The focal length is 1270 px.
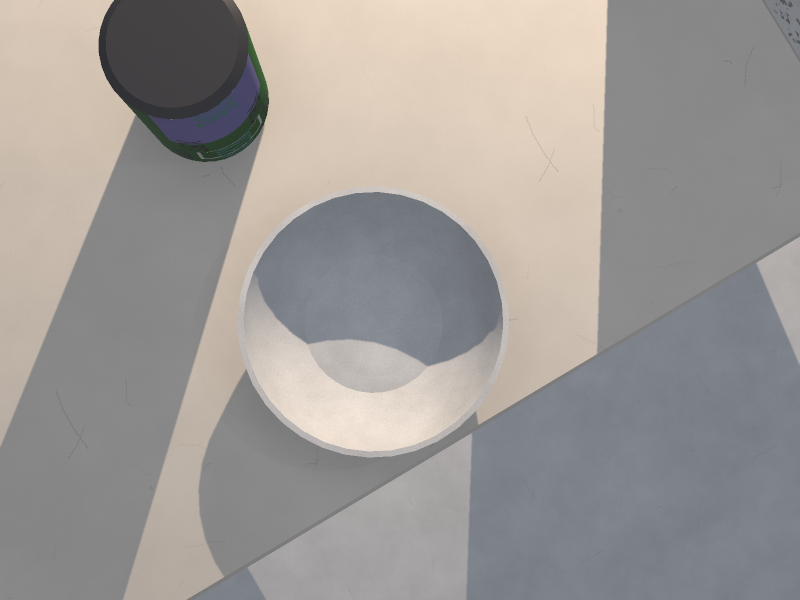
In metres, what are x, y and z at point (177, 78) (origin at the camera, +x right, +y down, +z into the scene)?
(-0.097, -0.097, 0.556)

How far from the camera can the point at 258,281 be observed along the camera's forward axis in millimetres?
643

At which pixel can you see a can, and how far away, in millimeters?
(186, 73), 556 millimeters

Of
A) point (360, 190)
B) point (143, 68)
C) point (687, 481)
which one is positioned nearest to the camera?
point (143, 68)

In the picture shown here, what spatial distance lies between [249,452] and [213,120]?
18.4 centimetres

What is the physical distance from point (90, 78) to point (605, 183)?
28.1 cm

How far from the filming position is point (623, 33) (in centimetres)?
68.6

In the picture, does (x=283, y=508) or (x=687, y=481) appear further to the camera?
(x=687, y=481)

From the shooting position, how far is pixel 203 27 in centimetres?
55.7

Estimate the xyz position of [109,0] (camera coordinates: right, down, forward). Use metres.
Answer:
(-0.156, -0.160, 0.680)

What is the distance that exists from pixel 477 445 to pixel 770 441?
1.116 feet

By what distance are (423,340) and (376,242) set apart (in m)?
0.057

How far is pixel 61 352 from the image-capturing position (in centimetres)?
66.9

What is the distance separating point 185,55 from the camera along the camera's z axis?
55.6 cm

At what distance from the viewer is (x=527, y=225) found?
67.9 cm

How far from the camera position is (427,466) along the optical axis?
1.461 metres

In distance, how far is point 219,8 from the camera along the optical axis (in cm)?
55.8

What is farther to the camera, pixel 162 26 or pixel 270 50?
pixel 270 50
